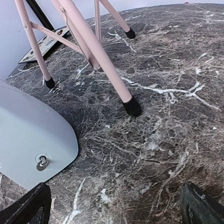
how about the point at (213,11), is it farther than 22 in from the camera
Nope
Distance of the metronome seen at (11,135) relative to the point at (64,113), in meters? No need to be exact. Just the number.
0.13
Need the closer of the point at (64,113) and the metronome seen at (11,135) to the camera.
metronome seen at (11,135)
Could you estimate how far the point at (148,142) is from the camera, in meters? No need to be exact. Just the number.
0.18
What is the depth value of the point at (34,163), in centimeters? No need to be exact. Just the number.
18
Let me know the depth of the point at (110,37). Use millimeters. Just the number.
390
